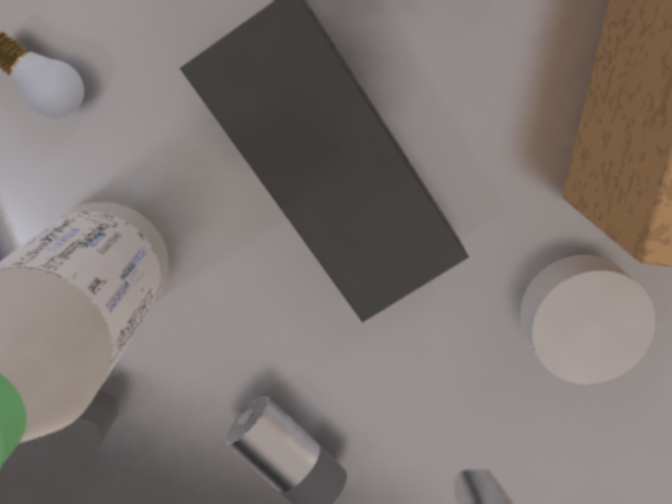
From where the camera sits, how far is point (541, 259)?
0.298 meters

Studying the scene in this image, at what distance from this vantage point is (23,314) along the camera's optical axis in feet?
0.651

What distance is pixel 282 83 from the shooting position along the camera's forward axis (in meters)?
0.251

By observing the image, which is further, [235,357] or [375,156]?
[235,357]

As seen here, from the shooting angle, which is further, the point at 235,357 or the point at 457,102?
the point at 235,357

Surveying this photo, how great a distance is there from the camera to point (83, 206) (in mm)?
288

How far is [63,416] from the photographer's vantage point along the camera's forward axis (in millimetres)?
207

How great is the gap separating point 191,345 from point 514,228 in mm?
145

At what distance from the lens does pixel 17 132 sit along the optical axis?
28.3 centimetres

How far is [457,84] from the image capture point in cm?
27.6

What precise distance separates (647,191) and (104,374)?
173mm

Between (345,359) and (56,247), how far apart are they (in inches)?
5.14

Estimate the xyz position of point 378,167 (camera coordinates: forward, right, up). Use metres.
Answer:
(0.260, 0.015, 0.031)

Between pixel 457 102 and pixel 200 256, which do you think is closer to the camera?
pixel 457 102

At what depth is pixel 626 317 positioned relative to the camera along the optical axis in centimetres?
28.4

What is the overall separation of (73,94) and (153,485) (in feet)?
0.584

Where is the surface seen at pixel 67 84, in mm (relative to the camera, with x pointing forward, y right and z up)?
(260, -95, 60)
